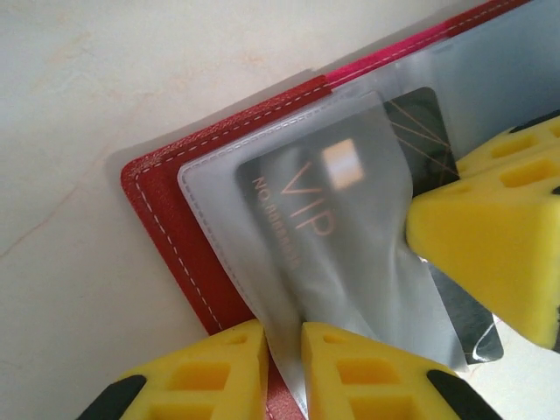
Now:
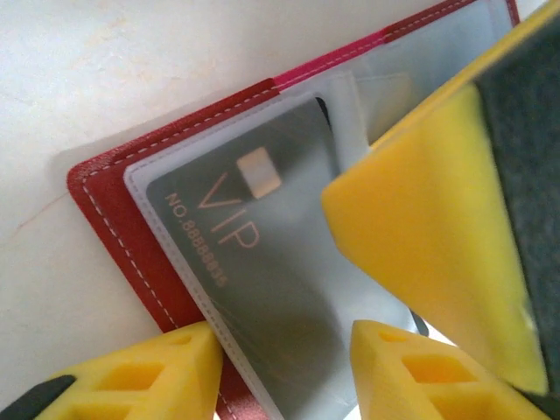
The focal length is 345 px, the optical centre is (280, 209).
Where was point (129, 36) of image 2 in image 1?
[95, 51]
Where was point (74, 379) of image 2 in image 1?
on the gripper
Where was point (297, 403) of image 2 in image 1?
out of view
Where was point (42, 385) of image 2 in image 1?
on the gripper
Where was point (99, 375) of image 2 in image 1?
on the gripper
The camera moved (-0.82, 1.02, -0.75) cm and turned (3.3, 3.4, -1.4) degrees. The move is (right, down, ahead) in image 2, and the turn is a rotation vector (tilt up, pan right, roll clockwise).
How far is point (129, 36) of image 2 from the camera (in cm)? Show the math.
In image 1: (95, 51)
Lens distortion: small
Without the rotation = (95, 51) rotated by (-3.3, -3.4, 1.4) degrees = (77, 65)
Disparity in x = 77 - 129 = -52 px
Pixels from centre = 77 - 280 = -203 px
Depth = (focal length × move right - pixels from centre × move ahead) / disparity = (345 × (-0.82) - (-203) × (-0.75)) / (-52) = (-282.9 - 152.25) / (-52) = -435.15 / (-52) = 8.4 cm
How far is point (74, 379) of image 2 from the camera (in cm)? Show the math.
In image 1: it moves with the camera, so can't triangulate
Depth ≈ 6.3 cm
